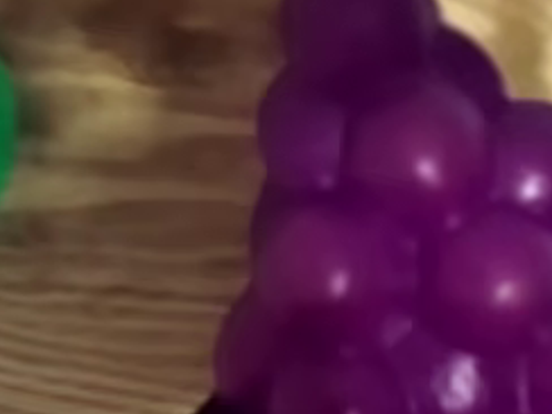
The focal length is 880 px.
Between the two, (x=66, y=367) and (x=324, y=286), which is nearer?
(x=324, y=286)

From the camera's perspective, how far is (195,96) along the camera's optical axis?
24.1cm

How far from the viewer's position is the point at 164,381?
259 mm

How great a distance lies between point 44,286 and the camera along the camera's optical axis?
25.2 cm

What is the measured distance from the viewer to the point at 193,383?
259 mm

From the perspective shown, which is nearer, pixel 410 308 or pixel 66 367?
pixel 410 308

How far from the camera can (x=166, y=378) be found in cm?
25.9

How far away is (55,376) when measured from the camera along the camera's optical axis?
0.848 ft

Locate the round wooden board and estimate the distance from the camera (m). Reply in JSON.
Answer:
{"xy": [118, 329], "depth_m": 0.255}

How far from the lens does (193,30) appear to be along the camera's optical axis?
0.778ft

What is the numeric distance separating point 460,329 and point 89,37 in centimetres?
16.0

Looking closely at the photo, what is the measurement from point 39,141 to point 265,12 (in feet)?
0.24

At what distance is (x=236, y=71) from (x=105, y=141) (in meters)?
0.04

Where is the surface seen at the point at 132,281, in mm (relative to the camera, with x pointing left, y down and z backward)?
(42, 21, -252)

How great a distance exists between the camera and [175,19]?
0.24 m

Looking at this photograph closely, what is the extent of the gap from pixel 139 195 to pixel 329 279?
142 mm

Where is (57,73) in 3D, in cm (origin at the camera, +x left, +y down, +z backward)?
(6.2, -3.7, -23.9)
